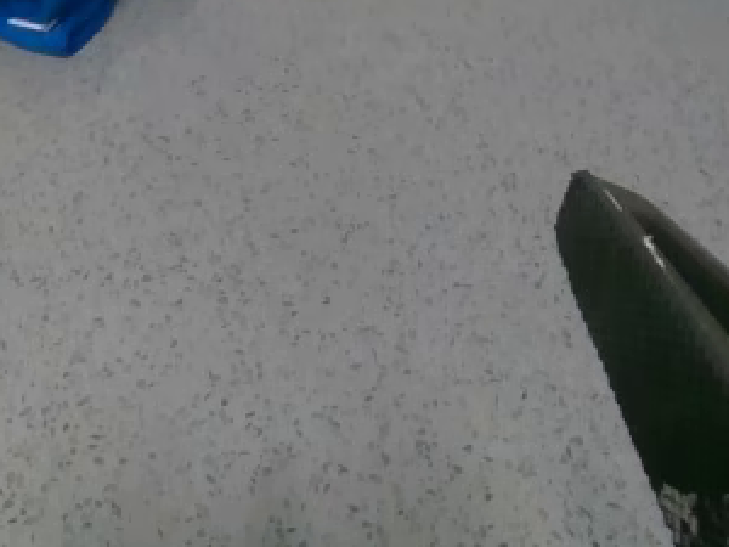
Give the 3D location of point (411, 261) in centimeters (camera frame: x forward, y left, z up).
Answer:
(35.9, -1.9, 0.6)

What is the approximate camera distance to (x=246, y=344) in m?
0.315

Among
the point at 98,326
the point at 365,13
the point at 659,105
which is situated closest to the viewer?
the point at 98,326

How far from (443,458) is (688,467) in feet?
0.669

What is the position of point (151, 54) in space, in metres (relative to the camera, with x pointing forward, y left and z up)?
(0.441, 0.123, 0.127)

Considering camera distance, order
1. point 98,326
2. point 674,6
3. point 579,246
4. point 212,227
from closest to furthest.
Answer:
point 579,246, point 98,326, point 212,227, point 674,6

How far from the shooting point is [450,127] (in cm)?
42.9

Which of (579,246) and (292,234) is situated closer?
(579,246)

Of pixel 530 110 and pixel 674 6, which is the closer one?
pixel 530 110

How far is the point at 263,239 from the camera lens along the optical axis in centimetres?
35.4

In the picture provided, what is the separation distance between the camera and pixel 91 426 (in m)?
0.279

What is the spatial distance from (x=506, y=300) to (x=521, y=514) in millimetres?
97

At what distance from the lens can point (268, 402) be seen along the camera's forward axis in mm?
299

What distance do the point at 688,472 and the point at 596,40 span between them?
1.488 ft

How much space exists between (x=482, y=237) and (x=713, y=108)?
0.183 metres

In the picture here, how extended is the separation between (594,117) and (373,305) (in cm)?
19.0

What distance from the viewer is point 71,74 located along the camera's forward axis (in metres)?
0.418

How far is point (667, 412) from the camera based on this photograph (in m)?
0.102

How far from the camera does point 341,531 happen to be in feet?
0.891

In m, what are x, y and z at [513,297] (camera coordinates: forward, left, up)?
(0.353, -0.061, -0.010)

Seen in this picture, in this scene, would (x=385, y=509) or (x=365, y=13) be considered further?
(x=365, y=13)

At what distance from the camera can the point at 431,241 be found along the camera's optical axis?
1.211ft

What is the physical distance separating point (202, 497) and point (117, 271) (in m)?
0.110
